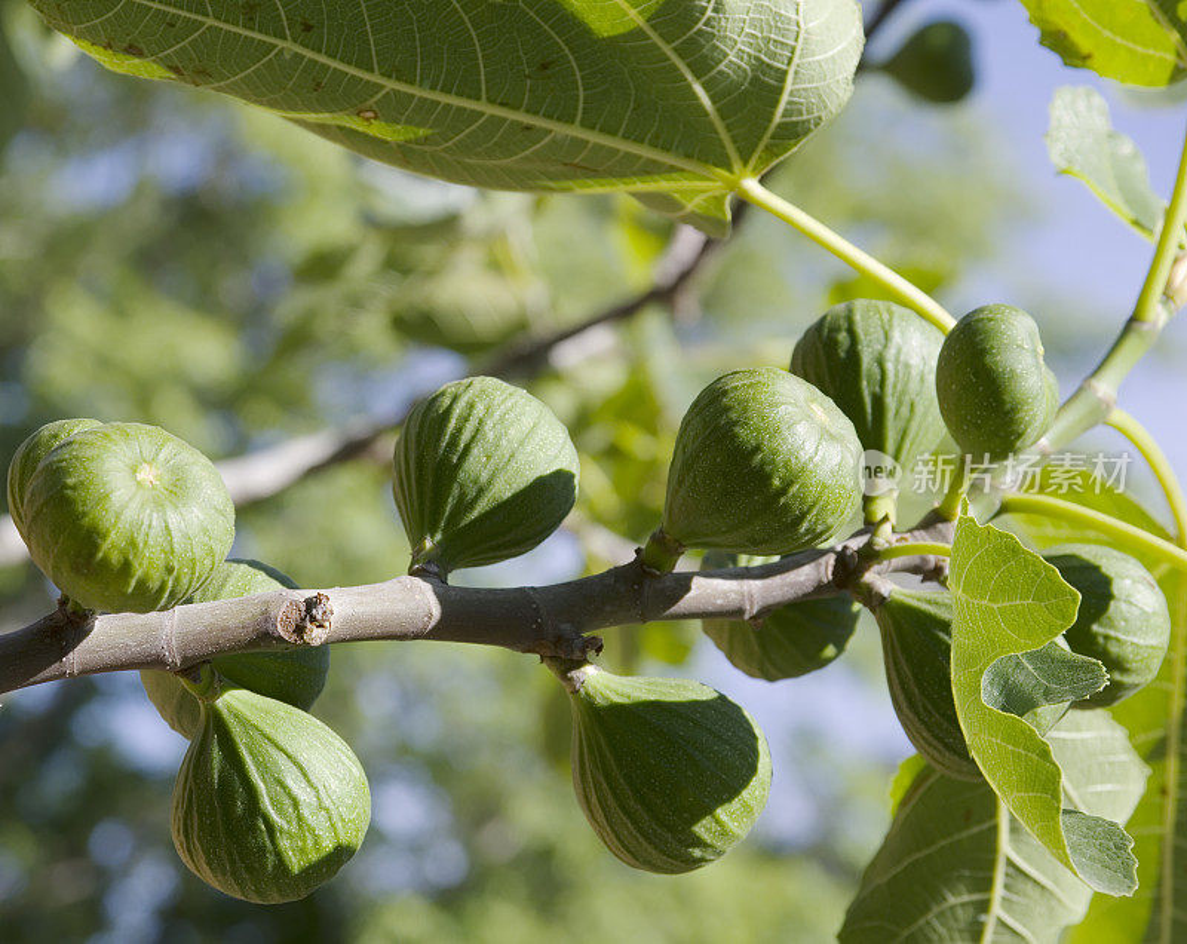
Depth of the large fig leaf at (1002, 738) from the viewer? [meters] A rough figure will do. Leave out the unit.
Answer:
0.33
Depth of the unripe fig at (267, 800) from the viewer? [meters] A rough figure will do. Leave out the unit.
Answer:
0.36
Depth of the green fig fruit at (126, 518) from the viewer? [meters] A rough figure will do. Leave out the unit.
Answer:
0.32
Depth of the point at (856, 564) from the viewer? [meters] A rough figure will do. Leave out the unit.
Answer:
0.39
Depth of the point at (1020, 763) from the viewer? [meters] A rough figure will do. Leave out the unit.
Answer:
0.33
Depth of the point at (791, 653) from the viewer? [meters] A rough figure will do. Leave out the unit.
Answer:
0.44
